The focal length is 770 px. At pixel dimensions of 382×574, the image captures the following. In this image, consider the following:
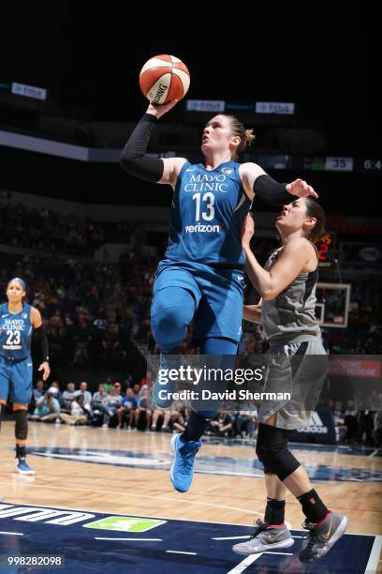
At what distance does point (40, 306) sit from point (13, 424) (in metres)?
5.77

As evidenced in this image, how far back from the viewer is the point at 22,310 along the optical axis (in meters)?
9.10

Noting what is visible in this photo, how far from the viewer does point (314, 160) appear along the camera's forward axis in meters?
33.3

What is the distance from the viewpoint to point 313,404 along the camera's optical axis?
16.7ft

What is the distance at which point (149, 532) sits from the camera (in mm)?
5938

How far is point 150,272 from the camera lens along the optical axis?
30828 mm

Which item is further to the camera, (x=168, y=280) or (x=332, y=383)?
(x=332, y=383)

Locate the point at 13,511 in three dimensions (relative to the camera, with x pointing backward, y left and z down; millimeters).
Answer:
(-6336, 1463, 1849)

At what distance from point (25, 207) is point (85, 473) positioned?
2517cm

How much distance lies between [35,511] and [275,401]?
2.65 meters

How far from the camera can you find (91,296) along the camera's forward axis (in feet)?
93.2

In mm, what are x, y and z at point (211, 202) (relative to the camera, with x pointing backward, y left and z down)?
(-4688, -123, -517)

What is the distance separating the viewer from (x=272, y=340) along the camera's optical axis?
5.13 metres

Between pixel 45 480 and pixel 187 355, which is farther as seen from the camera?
pixel 45 480

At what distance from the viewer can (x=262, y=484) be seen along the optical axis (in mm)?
9609

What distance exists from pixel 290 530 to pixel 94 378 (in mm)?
16605

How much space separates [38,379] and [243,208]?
17.5 metres

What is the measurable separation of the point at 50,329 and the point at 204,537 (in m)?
18.3

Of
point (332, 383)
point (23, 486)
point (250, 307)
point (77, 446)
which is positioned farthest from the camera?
point (332, 383)

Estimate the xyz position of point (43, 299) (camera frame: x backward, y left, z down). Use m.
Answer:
(-25.94, 4.98, 0.43)

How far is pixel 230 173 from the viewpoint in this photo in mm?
4793

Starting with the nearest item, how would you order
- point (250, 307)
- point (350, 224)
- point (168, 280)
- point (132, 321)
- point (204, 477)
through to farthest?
point (168, 280) → point (250, 307) → point (204, 477) → point (132, 321) → point (350, 224)

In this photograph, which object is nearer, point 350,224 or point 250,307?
point 250,307
